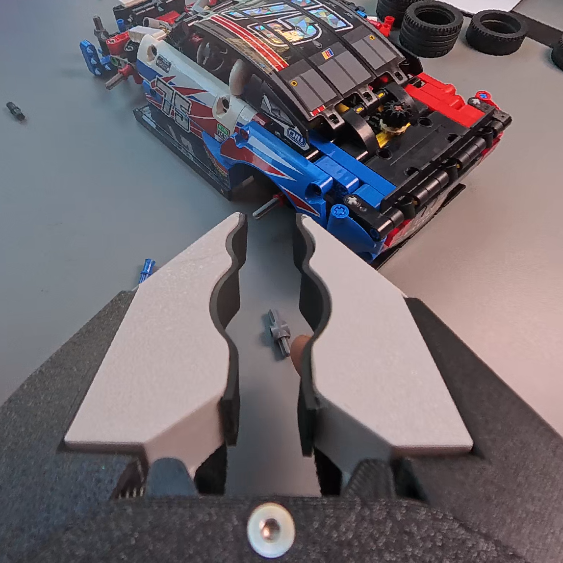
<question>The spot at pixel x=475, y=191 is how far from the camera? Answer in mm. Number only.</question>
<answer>229</answer>
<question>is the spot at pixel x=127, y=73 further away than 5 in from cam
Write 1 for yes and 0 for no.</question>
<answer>1</answer>
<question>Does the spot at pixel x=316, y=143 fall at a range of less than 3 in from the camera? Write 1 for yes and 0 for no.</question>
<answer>0</answer>
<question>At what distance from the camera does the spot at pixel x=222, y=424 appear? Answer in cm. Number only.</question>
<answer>7.4</answer>
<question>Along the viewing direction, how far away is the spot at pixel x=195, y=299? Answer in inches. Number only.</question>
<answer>3.7</answer>
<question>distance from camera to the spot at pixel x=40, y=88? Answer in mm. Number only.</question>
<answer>264</answer>
